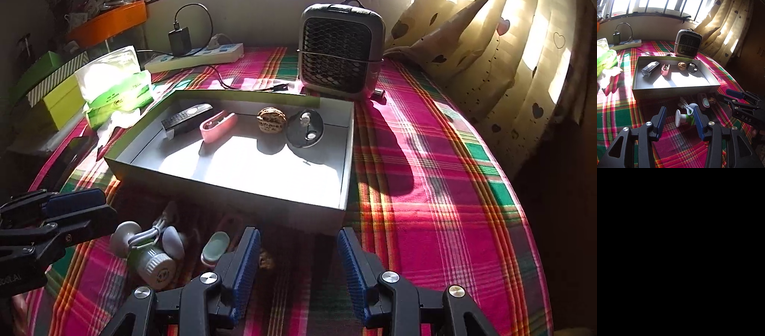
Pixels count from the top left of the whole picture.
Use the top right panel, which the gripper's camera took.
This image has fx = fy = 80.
Operator: Estimate the camera's range to the pink clip at (665, 70). Use centimeters.
Robot: 23.7 centimeters
Operator: Measure the shallow grey box at (674, 89) to the small grey heater at (688, 43), straight line. Use centimeters.
Robot: 25.0 centimeters
Operator: Find which of the walnut at (681, 66) and the shallow grey box at (674, 89) lies farther from the camera.
Robot: the walnut
Operator: Teleop here, how wide is the walnut at (681, 66) so I can set the jaws? Use centimeters.
Robot: 3.0 centimeters
Operator: Please determine how far apart the pink-teal clip at (705, 102) and the power strip at (628, 43) are. Use centimeters.
Robot: 44.9 centimeters
